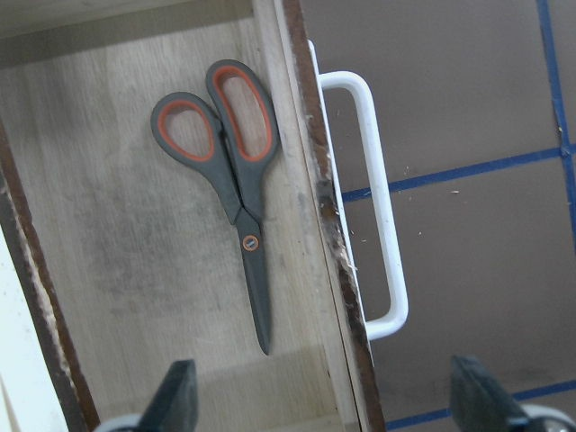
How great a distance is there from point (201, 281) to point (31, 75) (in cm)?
16.7

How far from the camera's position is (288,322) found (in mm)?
282

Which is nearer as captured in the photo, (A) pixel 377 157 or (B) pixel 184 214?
(A) pixel 377 157

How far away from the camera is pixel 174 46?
0.260 metres

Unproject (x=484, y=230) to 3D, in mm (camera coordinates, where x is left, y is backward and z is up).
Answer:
(-190, -407, -13)

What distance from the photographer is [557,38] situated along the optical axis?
0.386 m

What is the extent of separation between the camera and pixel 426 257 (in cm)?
40.9

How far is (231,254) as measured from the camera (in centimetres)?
27.7

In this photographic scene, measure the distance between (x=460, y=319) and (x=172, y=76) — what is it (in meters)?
0.347

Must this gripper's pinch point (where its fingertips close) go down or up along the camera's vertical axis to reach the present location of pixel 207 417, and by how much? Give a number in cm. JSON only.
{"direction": "down", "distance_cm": 7.9}

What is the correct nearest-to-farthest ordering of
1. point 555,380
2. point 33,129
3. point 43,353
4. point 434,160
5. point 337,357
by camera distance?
point 43,353 < point 337,357 < point 33,129 < point 434,160 < point 555,380

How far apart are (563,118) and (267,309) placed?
1.106 feet

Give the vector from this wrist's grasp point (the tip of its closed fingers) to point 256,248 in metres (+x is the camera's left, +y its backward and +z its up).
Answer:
(0.034, -0.110, 0.038)

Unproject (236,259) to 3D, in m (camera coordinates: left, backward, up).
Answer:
(0.035, -0.278, -0.028)

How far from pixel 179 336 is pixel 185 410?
158mm

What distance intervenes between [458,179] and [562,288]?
0.509ft

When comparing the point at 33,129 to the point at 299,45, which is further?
the point at 33,129

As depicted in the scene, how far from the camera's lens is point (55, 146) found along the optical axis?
0.263 m

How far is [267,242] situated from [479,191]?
0.777 ft

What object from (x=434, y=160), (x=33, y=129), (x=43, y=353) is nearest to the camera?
(x=43, y=353)

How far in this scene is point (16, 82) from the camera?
0.847ft

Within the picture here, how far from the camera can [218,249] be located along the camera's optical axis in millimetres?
276

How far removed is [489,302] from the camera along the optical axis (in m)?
0.416

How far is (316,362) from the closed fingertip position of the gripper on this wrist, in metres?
0.130

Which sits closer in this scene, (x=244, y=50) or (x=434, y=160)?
(x=244, y=50)

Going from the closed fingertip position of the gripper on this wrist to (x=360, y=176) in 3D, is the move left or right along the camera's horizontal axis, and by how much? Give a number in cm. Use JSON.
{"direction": "right", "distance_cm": 5.6}

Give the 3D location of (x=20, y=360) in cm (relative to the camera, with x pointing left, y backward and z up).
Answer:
(12.6, -19.5, -6.7)
